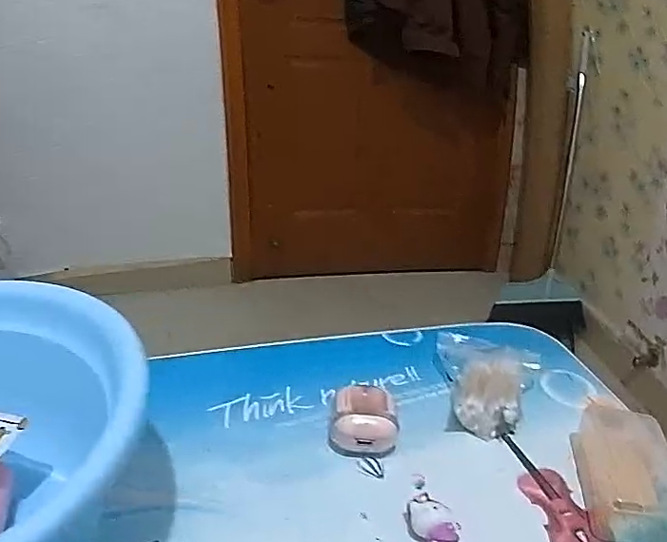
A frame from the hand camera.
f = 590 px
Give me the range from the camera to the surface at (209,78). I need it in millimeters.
1541 mm

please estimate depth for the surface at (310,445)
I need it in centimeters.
34.9 cm

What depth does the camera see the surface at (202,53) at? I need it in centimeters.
150.6 cm

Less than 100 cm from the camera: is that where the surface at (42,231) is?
No

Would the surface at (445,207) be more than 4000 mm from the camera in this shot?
No

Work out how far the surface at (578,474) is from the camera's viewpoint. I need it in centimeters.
34.3 cm

